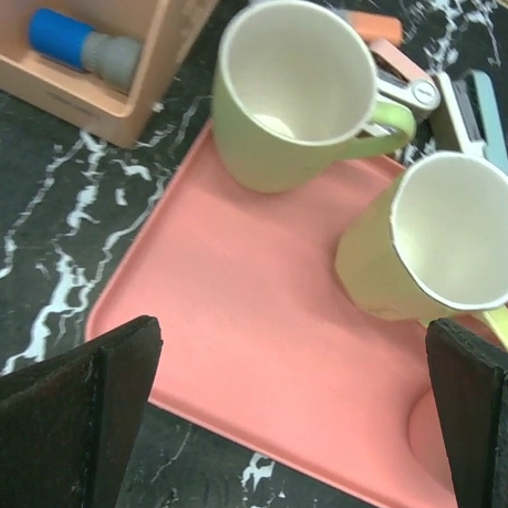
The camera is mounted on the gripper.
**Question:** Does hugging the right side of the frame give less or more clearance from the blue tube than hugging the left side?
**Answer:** more

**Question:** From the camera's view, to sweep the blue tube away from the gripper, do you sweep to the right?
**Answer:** no

